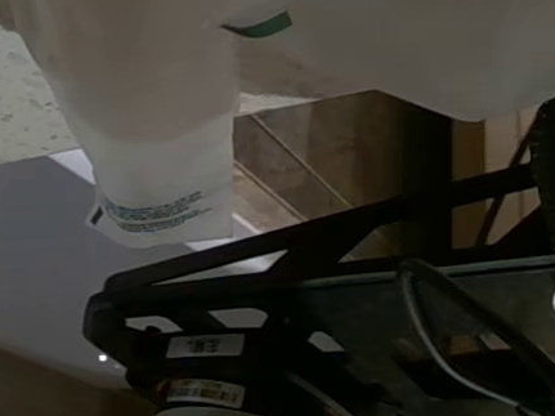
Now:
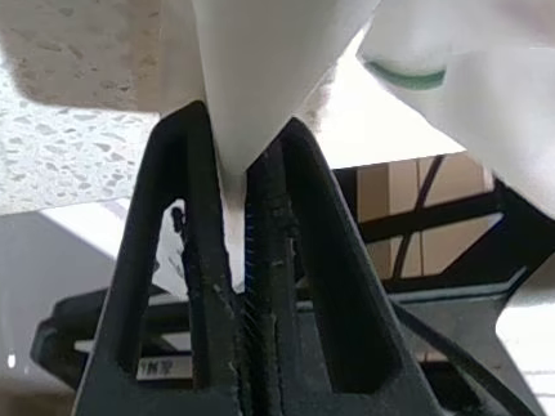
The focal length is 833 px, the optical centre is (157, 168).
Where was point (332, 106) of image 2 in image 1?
hidden
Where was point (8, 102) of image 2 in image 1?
out of view
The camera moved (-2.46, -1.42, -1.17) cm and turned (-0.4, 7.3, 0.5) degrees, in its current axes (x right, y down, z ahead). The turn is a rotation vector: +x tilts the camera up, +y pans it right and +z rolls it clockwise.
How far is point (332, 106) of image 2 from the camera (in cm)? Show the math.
In image 1: hidden, so can't triangulate
Depth ≈ 15.6 cm
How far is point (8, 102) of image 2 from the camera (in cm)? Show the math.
In image 1: out of view, so can't triangulate
Depth ≈ 16.4 cm
